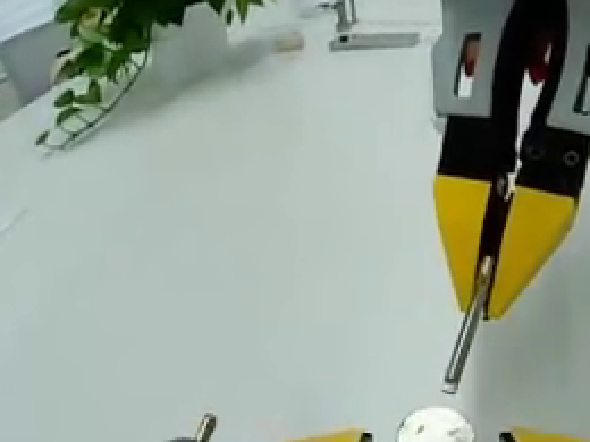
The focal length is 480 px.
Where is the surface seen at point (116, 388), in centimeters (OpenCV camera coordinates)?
(-10.0, 8.7, 23.6)

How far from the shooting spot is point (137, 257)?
1.122 feet

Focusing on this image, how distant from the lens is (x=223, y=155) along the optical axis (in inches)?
18.38

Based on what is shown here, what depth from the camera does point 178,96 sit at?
72.1 centimetres

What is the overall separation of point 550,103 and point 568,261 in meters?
0.13

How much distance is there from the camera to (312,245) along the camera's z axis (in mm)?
305

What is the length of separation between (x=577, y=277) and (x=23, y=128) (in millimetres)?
994

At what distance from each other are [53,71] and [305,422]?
1.60m

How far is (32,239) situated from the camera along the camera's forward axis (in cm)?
41.5

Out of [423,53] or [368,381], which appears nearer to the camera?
[368,381]

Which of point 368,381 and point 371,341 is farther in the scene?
point 371,341

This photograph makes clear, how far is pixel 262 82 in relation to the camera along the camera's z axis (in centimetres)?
68.4

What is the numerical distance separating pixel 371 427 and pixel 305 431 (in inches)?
1.12

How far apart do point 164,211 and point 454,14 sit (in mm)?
295

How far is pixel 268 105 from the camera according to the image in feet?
1.90

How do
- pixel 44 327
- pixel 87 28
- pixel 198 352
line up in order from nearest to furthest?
pixel 198 352
pixel 44 327
pixel 87 28

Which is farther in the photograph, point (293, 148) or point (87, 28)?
point (87, 28)

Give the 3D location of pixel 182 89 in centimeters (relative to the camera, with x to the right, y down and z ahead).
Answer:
(-19.2, -21.1, 75.8)

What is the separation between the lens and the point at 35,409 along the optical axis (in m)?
0.23

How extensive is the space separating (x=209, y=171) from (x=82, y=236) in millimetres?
132

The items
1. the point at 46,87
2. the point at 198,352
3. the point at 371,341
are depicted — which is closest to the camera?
the point at 371,341

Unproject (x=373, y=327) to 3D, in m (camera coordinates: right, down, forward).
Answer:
(0.038, 0.053, 0.233)

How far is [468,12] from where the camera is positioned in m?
0.16
